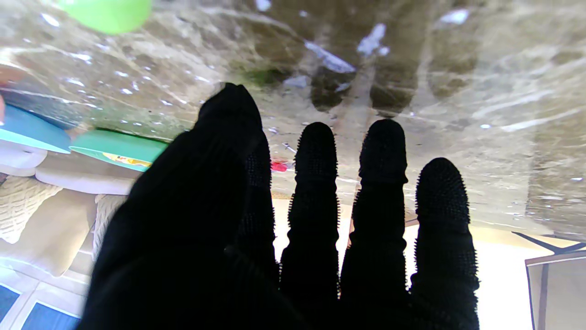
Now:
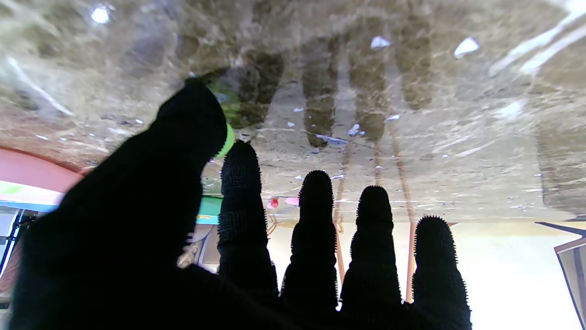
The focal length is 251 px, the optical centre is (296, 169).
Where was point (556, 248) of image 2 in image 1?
[526, 261]
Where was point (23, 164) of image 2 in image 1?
out of view
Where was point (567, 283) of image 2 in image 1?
[530, 297]
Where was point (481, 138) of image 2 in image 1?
[562, 98]
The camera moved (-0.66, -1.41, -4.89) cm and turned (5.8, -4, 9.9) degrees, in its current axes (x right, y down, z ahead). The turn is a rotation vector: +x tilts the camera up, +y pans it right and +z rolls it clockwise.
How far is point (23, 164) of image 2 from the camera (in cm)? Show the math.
In image 1: out of view, so can't triangulate
Depth ≈ 17.2 cm
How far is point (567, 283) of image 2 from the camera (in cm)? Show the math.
In image 1: (530, 297)
Lens distortion: too large to triangulate
Depth ≈ 39.2 cm
